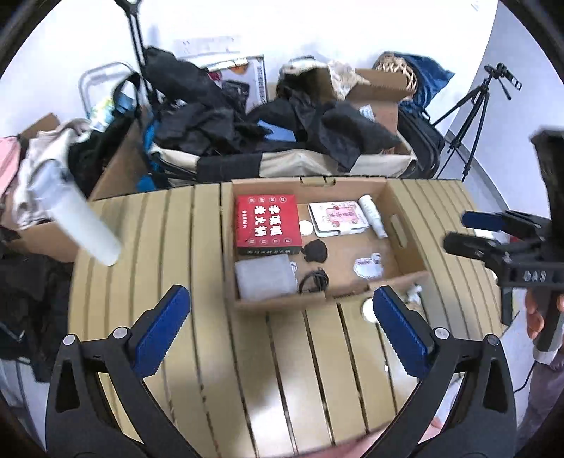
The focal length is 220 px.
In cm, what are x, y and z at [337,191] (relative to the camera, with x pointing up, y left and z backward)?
(6.5, -11.3, -41.1)

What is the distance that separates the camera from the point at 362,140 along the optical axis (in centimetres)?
45.6

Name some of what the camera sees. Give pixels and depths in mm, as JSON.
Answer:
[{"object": "slatted table", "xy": [317, 381], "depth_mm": 261}, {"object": "pink-and-white case", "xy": [338, 218], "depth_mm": 396}, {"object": "cardboard box", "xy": [282, 304], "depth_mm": 263}, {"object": "white tube", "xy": [373, 216], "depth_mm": 406}, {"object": "crumpled white wrapper", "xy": [368, 267], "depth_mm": 368}, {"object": "translucent plastic jar", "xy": [265, 278], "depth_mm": 302}]

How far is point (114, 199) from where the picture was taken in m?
0.40

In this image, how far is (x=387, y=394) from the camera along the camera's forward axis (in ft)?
0.80

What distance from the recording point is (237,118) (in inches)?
20.10

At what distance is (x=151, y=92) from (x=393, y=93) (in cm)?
71.8

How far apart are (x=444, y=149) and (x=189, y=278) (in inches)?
59.45

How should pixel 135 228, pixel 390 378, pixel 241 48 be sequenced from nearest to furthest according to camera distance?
pixel 390 378
pixel 135 228
pixel 241 48

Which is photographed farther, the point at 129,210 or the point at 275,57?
the point at 275,57

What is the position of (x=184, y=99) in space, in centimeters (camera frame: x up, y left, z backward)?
(37.6, 28.8, -53.3)

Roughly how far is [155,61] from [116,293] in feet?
1.99

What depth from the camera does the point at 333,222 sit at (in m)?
0.39

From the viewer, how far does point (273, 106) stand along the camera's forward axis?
2.046ft

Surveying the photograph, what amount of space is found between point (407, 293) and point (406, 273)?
40mm

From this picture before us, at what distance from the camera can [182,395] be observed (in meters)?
0.22

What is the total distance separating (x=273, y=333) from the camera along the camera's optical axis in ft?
0.98

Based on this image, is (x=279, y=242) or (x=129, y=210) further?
(x=129, y=210)
